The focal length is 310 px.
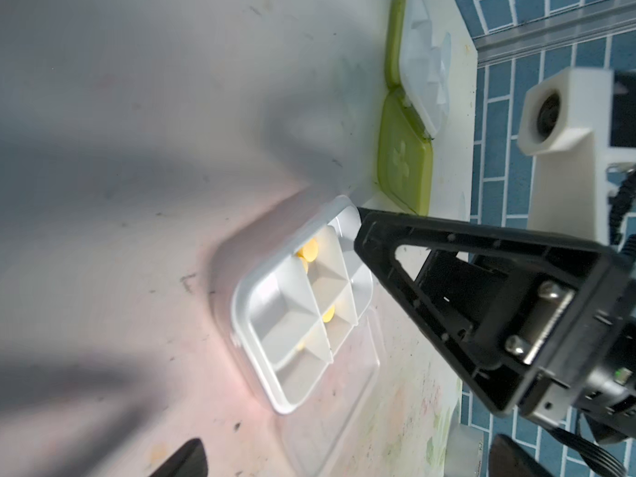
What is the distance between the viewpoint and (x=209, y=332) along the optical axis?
0.117 m

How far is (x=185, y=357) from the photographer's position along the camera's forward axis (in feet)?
0.361

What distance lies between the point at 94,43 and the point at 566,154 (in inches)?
6.13

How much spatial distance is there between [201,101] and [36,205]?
0.056 metres

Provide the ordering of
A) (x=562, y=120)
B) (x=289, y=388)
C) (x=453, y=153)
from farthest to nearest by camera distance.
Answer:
(x=453, y=153) > (x=289, y=388) > (x=562, y=120)

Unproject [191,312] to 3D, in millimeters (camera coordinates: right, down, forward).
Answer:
(-44, 25, 112)

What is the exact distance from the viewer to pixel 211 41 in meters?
0.117

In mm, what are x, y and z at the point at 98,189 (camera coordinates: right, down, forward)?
(-59, -12, 91)

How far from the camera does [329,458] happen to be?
0.184 metres

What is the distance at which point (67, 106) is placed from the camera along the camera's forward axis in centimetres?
8.6

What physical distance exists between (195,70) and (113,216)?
0.053 meters

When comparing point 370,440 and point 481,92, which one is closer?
point 370,440

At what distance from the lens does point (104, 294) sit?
0.091 meters

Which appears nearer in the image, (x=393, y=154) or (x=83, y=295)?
(x=83, y=295)

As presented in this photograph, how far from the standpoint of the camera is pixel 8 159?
78 mm

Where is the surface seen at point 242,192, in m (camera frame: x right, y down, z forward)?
(-0.029, -0.016, 0.128)

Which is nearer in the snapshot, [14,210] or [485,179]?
[14,210]

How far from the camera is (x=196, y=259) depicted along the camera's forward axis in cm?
11.3

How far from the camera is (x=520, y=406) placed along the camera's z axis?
99mm

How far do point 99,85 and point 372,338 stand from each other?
19.9 cm

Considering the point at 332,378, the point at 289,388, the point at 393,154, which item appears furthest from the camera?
the point at 393,154

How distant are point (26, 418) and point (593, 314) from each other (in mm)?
164

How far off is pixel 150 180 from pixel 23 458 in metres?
0.073
